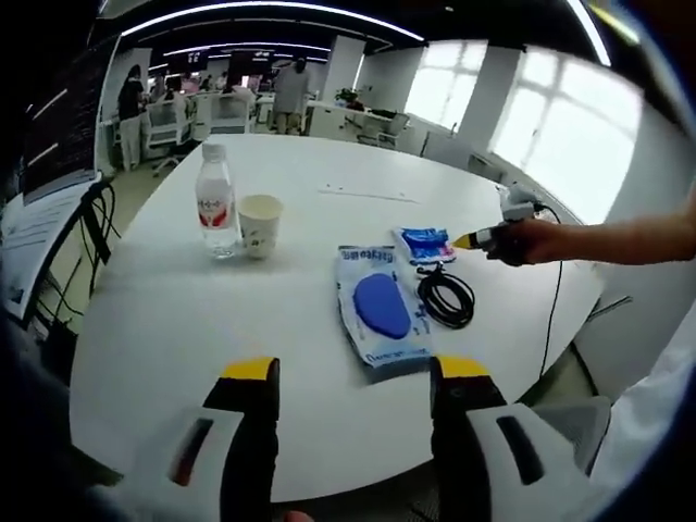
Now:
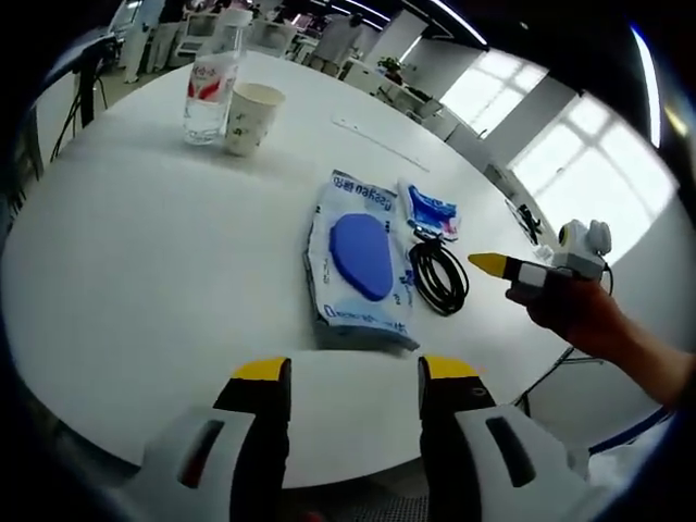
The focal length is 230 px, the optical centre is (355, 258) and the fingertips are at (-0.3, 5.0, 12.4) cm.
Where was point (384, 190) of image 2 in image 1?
[383, 247]
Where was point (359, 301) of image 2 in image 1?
[389, 343]
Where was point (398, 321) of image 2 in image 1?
[421, 347]
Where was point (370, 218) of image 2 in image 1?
[379, 275]
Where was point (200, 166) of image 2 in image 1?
[230, 279]
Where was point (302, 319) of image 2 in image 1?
[352, 369]
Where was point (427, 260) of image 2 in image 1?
[434, 289]
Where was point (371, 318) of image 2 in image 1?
[400, 352]
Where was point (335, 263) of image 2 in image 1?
[364, 322]
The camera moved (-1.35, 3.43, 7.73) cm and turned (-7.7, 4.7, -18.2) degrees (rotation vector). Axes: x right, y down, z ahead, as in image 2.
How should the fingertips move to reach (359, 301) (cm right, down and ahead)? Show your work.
Match in image 1: (389, 343)
Lens distortion: small
Corrected for the turn = (389, 343) rotated by (7.7, -4.7, 18.2) degrees = (347, 313)
Shift in x = 347 - 359 = -12 px
Pixels from centre = 347 - 355 = -8 px
Depth = (focal length × move right - pixels from centre × move ahead) / shift = (230 × (-1.35) - (-8) × 7.73) / (-12) = (-310.5 - (-61.84)) / (-12) = -248.66 / (-12) = 20.7 cm
Right of the camera = (x - centre x) × depth / focal length = (359 - 355) × 20.7 / 230 = 0.4 cm
Down from the camera = (y - centre y) × depth / focal length = (301 - 258) × 20.7 / 230 = 3.9 cm
From the fingertips = (right, down, depth) - fingertips = (0.4, 3.9, 20.7) - (-0.3, 5.0, 12.4) = (0.7, -1.1, 8.3) cm
If I closed now, would that point be between the fingertips? no
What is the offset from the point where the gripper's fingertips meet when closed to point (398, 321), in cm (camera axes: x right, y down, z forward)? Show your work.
Match in image 1: (421, 347)
Lens distortion: too large to triangulate
Depth by eye ≈ 22.3 cm
Right of the camera ≈ 4.4 cm
Down from the camera ≈ 6.3 cm
From the fingertips = (right, down, depth) - fingertips = (4.4, 6.3, 22.3) - (-0.3, 5.0, 12.4) = (4.7, 1.3, 9.9) cm
If I closed now, would that point be between the fingertips? no
